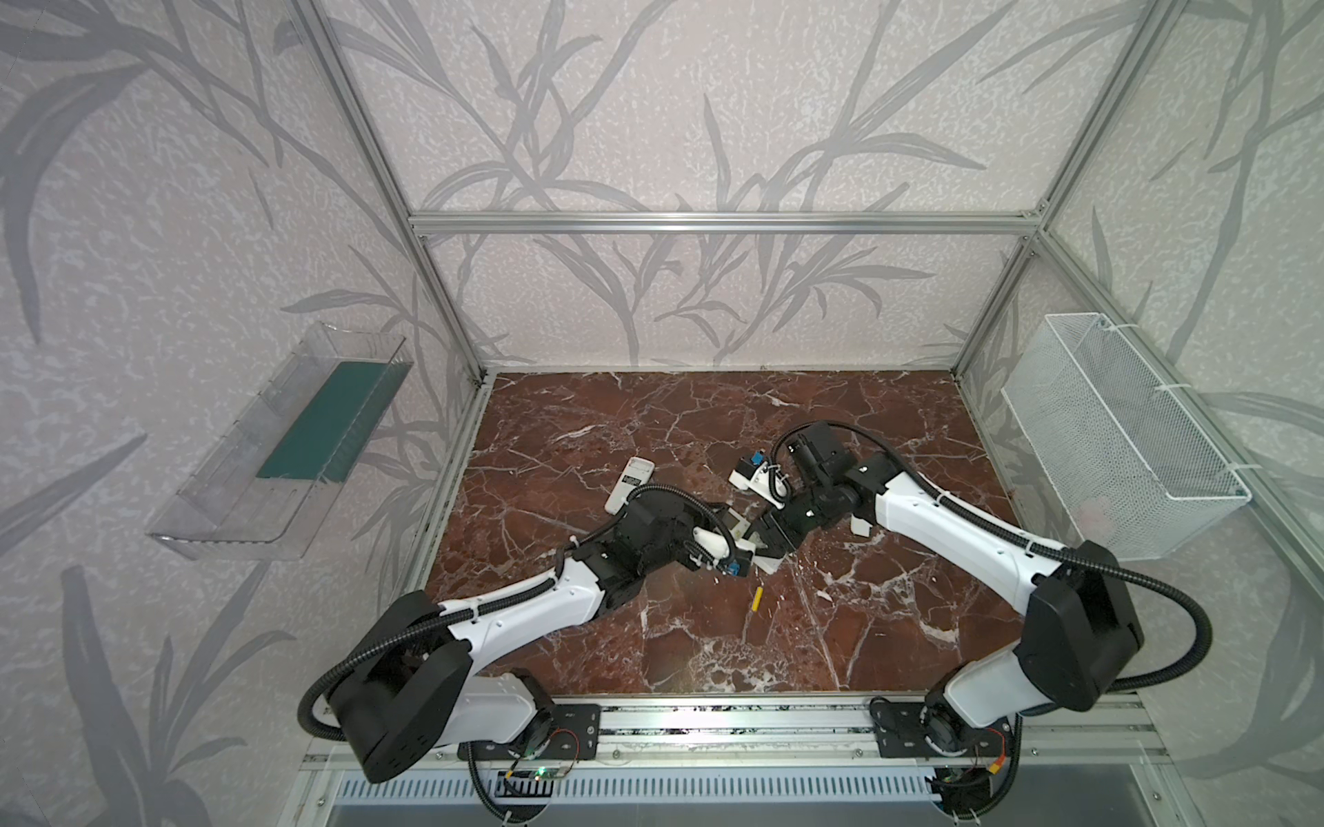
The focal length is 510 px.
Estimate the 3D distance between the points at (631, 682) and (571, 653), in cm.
11.1
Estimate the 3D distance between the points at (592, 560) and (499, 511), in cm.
46.9
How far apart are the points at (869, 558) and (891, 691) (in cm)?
22.2
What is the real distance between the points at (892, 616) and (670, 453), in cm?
52.3
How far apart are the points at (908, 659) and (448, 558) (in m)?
0.826
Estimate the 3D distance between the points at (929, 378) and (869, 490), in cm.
78.0
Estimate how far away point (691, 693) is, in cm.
79.8
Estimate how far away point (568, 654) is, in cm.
83.3
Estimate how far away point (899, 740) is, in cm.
74.8
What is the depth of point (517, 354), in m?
1.256
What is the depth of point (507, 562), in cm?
93.6
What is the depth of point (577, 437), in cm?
112.6
